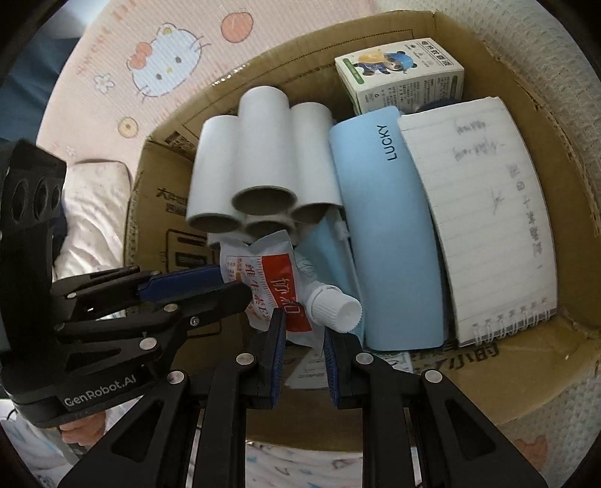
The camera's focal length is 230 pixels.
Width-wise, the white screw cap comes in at 1.7 cm.
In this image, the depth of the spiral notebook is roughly 10.1 cm.
